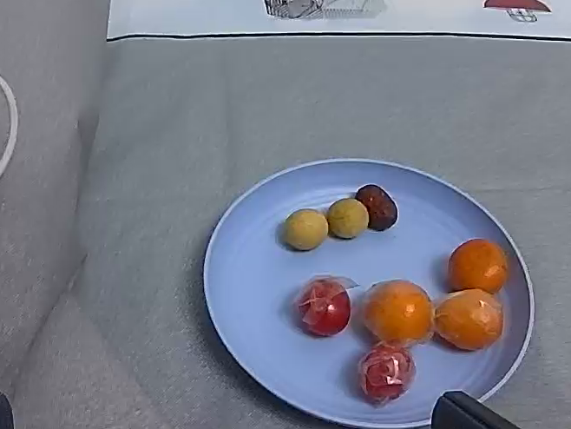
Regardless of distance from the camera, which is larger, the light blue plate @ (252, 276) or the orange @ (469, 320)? The light blue plate
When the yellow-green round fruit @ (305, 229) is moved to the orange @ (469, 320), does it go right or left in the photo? Right
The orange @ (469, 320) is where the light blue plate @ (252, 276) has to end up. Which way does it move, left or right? Right
